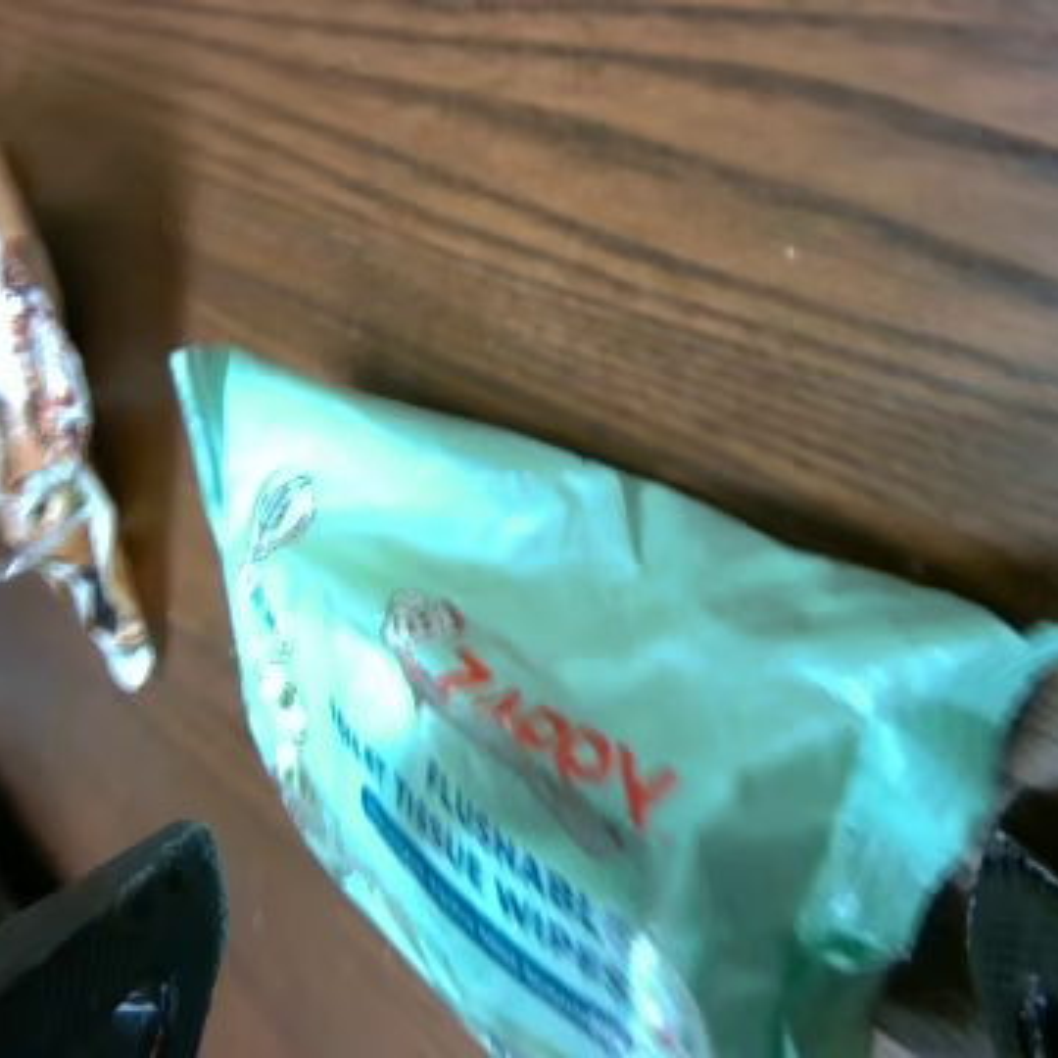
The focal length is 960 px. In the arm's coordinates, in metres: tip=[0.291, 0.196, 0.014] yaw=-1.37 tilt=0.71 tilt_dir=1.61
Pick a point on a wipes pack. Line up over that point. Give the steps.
Wipes pack: pixel (577, 739)
Spot straight below the gripper: (594, 874)
Gap right in the picture ≈ -0.003 m
Gap up in the picture ≈ 0.013 m
Picture right, in the arm's axes = (cos(yaw), sin(yaw)) = (cos(-1.37), sin(-1.37)) = (0.199, -0.980)
Picture up, in the arm's axes = (-sin(yaw), cos(yaw)) = (0.980, 0.199)
Move = gap right × picture right + gap up × picture up = -0.003 × (0.199, -0.980) + 0.013 × (0.980, 0.199) = (0.012, 0.006) m
Goal = tip + move = (0.291, 0.196) + (0.012, 0.006) = (0.303, 0.202) m
Distance to move = √(0.012² + 0.006²) = 0.013 m
Lined up before the move (within 0.02 m)? 0.013 < 0.02, so yes
